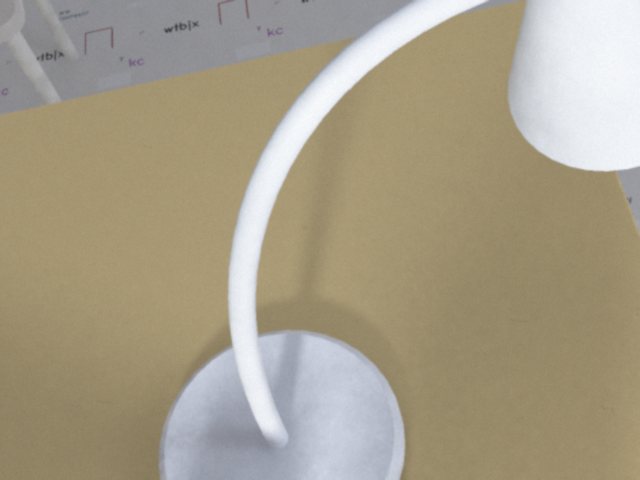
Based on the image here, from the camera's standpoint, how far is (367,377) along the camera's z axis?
603 mm

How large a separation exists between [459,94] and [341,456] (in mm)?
293

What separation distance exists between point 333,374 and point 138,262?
0.18 meters

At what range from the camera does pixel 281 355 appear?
0.62 meters

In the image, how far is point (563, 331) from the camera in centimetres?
61.7

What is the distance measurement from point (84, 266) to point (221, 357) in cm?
14.3

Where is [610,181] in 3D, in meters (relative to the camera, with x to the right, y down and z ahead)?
(0.196, -0.040, 0.668)

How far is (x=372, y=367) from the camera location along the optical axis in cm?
60.9

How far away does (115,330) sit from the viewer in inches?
26.50

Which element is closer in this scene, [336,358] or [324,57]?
[336,358]

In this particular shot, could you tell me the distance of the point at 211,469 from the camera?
589 mm

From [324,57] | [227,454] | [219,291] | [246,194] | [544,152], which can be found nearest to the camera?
[246,194]

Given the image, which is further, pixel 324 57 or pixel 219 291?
pixel 324 57

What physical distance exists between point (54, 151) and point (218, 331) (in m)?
0.22

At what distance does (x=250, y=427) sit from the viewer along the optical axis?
599 millimetres

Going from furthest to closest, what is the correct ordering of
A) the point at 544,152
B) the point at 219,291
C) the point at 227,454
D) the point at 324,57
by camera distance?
the point at 324,57
the point at 219,291
the point at 227,454
the point at 544,152

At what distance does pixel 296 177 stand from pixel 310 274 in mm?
83

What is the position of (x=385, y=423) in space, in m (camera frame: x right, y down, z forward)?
(0.039, 0.109, 0.585)

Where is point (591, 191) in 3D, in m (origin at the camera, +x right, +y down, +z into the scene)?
(0.183, -0.033, 0.667)

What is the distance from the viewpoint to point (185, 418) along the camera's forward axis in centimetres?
60.9

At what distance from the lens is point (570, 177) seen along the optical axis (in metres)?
0.68

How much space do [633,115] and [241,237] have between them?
179 mm

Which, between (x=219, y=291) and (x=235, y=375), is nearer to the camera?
(x=235, y=375)
